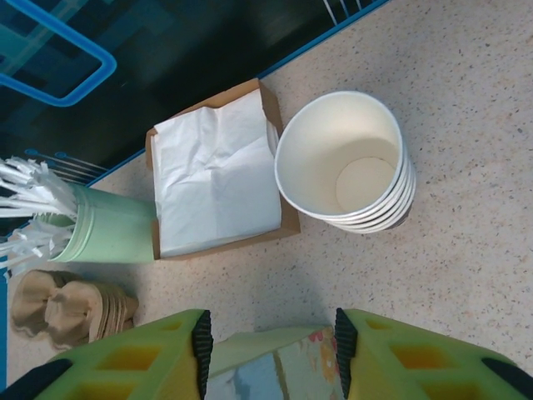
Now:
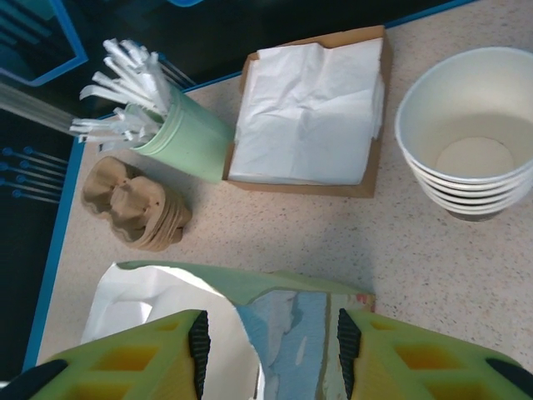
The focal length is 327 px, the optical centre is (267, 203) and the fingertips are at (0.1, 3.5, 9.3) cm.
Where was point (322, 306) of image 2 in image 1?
[271, 368]
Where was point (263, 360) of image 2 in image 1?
out of view
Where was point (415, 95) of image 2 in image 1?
[285, 148]
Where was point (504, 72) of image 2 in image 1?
[350, 109]
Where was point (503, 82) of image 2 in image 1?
[353, 116]
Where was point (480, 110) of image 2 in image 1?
[350, 138]
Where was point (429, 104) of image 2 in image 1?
[302, 150]
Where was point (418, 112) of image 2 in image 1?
[294, 159]
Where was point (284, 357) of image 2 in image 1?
out of view
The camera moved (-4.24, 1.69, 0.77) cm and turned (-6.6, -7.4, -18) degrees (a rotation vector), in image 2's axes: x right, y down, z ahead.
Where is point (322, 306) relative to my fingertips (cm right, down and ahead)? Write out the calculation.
Match in image 1: (271, 368)
Lens distortion: small
Without the rotation = (271, 368) rotated by (6.6, 7.4, 18) degrees = (268, 324)
Disparity in x = 268 - 322 = -54 px
Pixels from centre = 268 - 267 = 1 px
Depth = (focal length · move right - pixels from centre · move ahead) / disparity = (327 · (-4.24) - 1 · 0.77) / (-54) = (-1386.48 - 0.77) / (-54) = -1387.25 / (-54) = 25.7 cm
Right of the camera = (x - centre x) · depth / focal length = (322 - 267) · 25.7 / 327 = 4.3 cm
Down from the camera = (y - centre y) · depth / focal length = (306 - 203) · 25.7 / 327 = 8.1 cm
From the fingertips = (right, down, depth) - fingertips = (4.3, 8.1, 25.7) - (0.1, 3.5, 9.3) = (4.2, 4.6, 16.4) cm
If I closed now, would that point be between the fingertips? no
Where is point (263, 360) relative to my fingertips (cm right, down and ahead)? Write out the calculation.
Match in image 1: out of view, so can't triangulate
Depth by eye ≈ 16.6 cm
Right of the camera = (x - centre x) · depth / focal length = (263 - 267) · 16.6 / 327 = -0.2 cm
Down from the camera = (y - centre y) · depth / focal length = (360 - 203) · 16.6 / 327 = 8.0 cm
From the fingertips = (right, down, depth) - fingertips = (-0.2, 8.0, 16.6) - (0.1, 3.5, 9.3) = (-0.3, 4.5, 7.3) cm
If I closed now, would that point be between the fingertips? no
